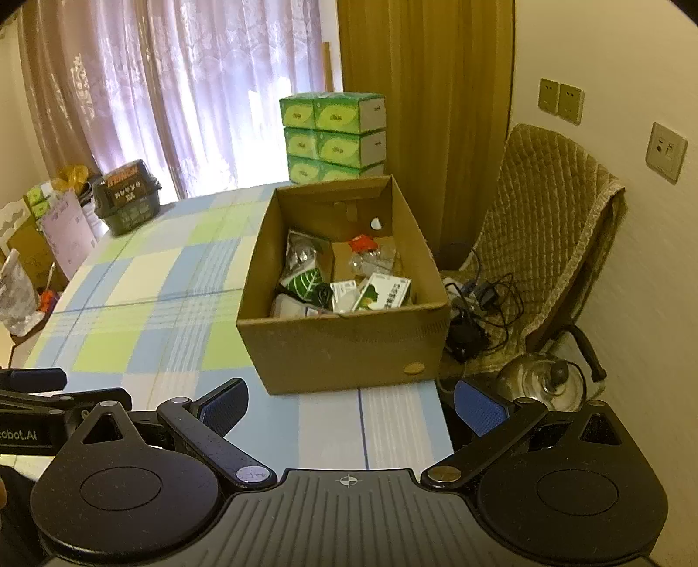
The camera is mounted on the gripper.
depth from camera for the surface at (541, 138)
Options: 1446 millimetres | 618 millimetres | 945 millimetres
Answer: 618 millimetres
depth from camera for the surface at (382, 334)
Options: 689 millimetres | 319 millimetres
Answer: 319 millimetres
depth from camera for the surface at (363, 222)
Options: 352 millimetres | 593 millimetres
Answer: 593 millimetres
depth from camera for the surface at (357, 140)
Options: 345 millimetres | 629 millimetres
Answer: 629 millimetres
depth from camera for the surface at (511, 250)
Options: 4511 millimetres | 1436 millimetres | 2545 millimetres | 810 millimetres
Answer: 810 millimetres
